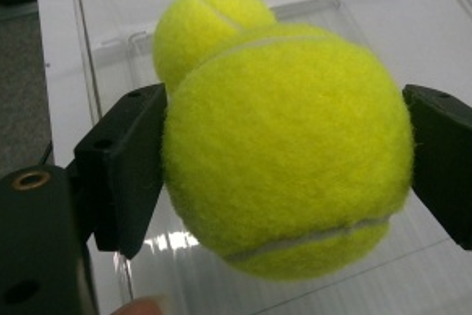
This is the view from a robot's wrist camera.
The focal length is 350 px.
(1) How wide is the yellow-green tennis ball seen at [287, 145] from the gripper's point of view? (in centimetres)
Solution: 6.6
